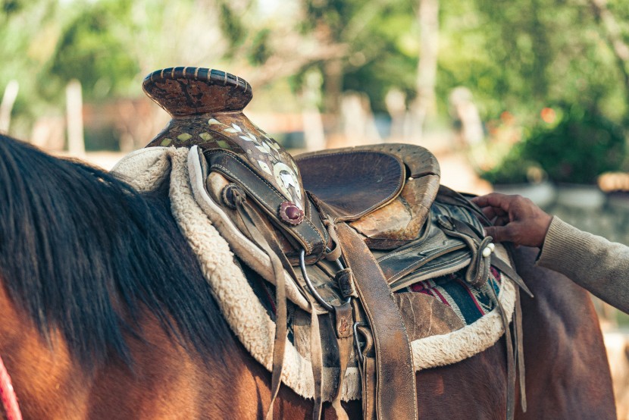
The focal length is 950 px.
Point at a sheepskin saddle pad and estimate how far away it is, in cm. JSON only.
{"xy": [392, 230], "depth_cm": 168.5}
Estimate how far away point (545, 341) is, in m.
1.85
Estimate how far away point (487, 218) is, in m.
1.95
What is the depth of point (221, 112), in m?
1.53
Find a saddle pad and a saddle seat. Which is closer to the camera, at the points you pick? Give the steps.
Saddle pad: pixel (248, 302), depth: about 136.7 cm
Saddle seat: pixel (373, 189), depth: about 179.8 cm
Comparison: 136.7 < 179.8
Closer to the camera: saddle pad
